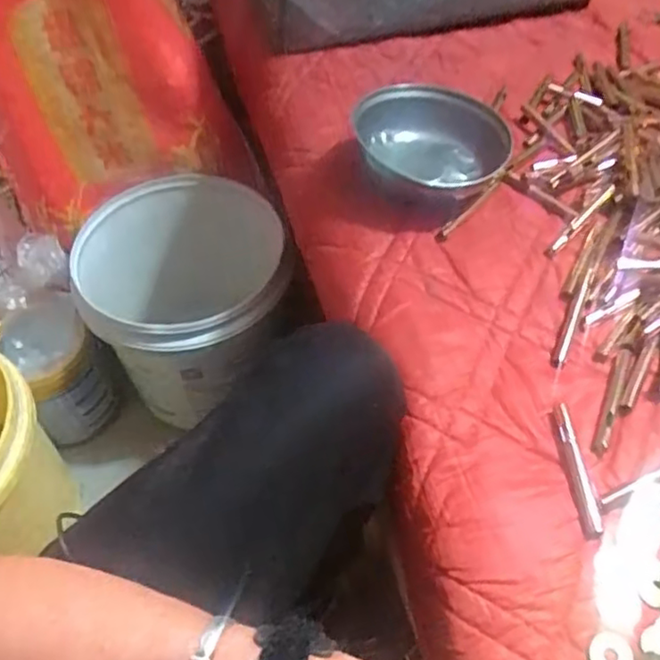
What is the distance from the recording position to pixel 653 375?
467 mm

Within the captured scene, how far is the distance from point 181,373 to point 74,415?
0.659 ft

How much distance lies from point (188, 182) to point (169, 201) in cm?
3.9

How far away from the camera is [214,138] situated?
896 millimetres

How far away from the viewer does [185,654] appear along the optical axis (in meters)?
0.28

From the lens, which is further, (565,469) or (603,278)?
(603,278)

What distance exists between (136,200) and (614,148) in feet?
2.03

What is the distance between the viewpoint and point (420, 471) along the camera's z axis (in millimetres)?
423

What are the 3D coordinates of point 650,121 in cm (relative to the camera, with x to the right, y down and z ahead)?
(31.4, -20.4, 62.3)

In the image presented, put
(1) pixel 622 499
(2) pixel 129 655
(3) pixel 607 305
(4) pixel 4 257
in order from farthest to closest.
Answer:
(4) pixel 4 257
(3) pixel 607 305
(1) pixel 622 499
(2) pixel 129 655

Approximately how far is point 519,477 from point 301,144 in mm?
406

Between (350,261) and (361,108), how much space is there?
154 mm

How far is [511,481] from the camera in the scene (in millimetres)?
414

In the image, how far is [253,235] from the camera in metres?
0.93

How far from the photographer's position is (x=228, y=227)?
930 mm

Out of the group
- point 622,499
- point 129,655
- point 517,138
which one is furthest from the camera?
point 517,138

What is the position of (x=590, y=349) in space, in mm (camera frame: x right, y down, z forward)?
(197, 15, 481)

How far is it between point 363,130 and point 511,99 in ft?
0.60

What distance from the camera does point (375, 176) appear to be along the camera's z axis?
0.53 meters

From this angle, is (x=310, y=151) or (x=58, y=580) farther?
(x=310, y=151)

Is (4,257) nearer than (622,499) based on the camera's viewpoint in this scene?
No

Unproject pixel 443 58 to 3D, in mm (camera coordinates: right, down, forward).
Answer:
(131, -314, 735)

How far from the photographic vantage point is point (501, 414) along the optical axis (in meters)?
0.45
